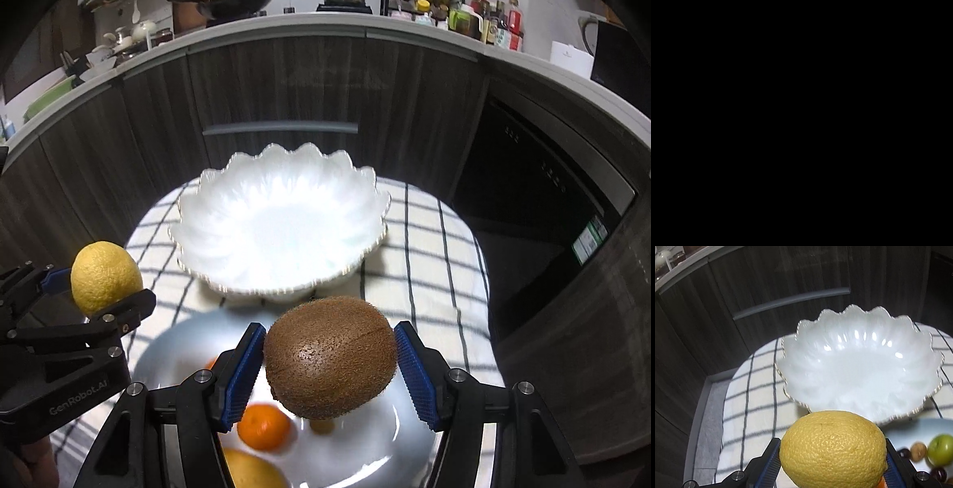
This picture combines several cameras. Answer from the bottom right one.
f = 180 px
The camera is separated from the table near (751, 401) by 35 cm.
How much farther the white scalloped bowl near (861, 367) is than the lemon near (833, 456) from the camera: 27 cm.
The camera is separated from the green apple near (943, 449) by 16 cm.
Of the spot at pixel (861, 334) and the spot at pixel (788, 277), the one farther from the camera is the spot at pixel (788, 277).
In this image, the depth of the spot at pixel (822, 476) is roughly 7 cm.
